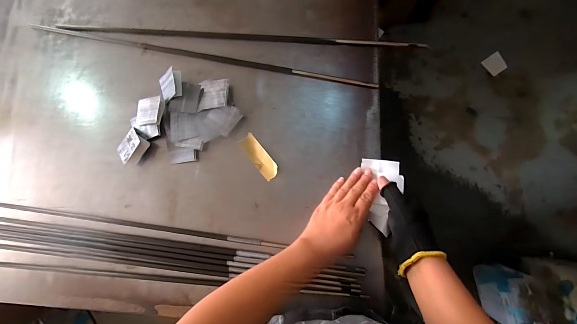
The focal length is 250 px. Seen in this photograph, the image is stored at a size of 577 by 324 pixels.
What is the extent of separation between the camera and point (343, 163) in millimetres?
441

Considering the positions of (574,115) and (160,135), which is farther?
(574,115)

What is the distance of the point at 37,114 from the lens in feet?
1.698

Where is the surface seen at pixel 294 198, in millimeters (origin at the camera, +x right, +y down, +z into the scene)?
(10, 64, 442)

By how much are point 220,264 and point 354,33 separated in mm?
478

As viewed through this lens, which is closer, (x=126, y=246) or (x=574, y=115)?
(x=126, y=246)

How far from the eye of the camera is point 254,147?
0.457 m

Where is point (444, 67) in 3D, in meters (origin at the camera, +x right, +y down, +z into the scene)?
(0.844, -0.514, 1.376)

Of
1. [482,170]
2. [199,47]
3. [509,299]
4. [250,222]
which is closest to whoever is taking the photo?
[250,222]

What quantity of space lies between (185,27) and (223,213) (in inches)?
14.89

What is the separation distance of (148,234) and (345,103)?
434 millimetres

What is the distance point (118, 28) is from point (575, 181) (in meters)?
1.954

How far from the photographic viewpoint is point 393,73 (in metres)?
1.394

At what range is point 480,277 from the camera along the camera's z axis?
1.078 metres

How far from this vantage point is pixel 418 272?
338mm

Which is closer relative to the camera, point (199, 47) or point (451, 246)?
point (199, 47)

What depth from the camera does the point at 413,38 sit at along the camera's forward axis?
4.649 ft

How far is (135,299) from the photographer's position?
1.506ft

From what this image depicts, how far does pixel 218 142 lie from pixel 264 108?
0.106 m

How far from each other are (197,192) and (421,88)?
52.25 inches

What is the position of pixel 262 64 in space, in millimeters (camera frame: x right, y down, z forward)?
(-50, -187, 485)

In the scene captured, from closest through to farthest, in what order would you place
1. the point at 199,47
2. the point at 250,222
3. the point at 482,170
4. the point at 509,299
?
the point at 250,222 → the point at 199,47 → the point at 509,299 → the point at 482,170

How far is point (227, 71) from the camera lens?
489mm
